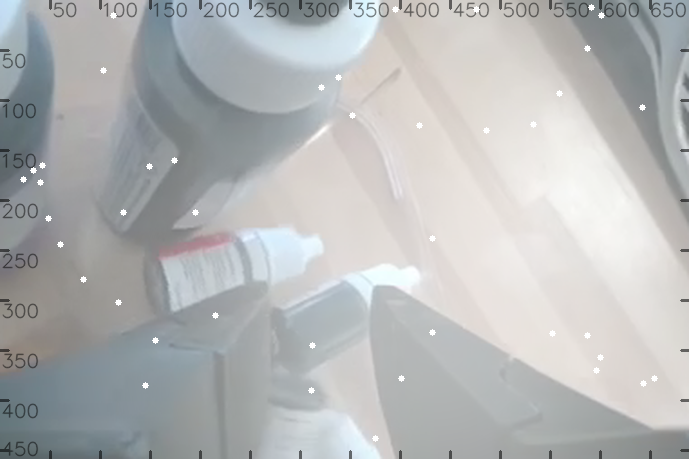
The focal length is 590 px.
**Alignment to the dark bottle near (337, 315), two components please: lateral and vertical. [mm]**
right: 7 mm, down: 26 mm

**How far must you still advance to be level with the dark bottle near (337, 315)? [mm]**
42 mm

